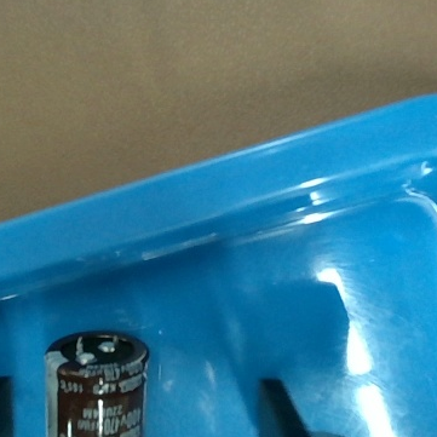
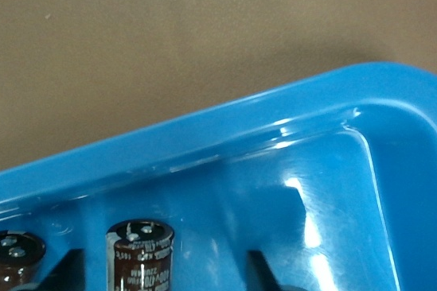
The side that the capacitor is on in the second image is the left.
